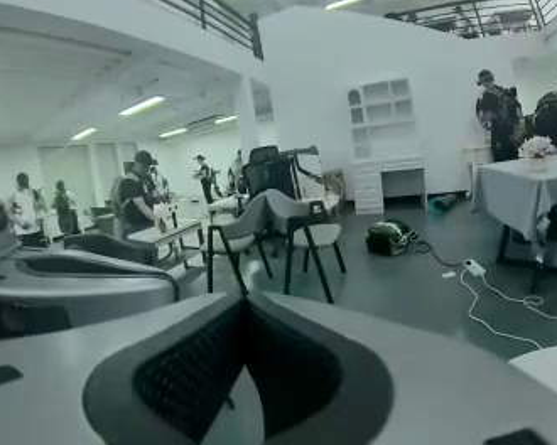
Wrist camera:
* **estimated depth of the point at column 275, row 98 (m):** 4.3
* **estimated depth of the point at column 358, row 225 (m):** 3.4
* **estimated depth of the point at column 316, row 63 (m):** 3.8
* **estimated depth of the point at column 324, row 265 (m):** 2.5
* **estimated depth of the point at column 333, row 203 (m):** 2.8
* **estimated depth of the point at column 255, row 78 (m):** 3.9
